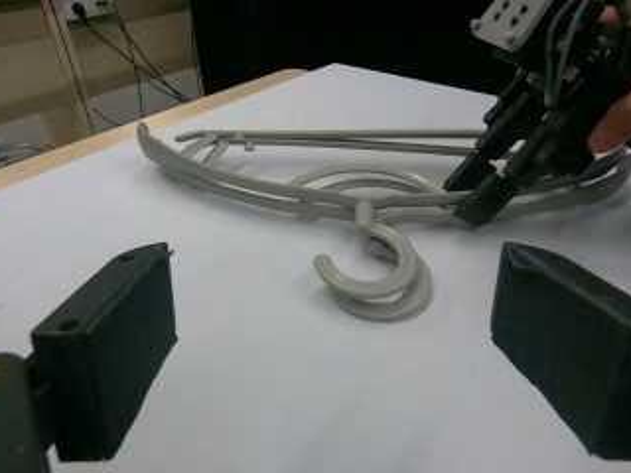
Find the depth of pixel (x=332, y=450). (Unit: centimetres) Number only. 19.3
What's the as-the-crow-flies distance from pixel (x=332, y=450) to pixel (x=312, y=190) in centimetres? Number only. 18.0
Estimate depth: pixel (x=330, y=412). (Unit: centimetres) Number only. 20.8
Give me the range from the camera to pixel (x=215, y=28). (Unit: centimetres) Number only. 137.3
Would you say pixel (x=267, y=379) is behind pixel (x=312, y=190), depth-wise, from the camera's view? no
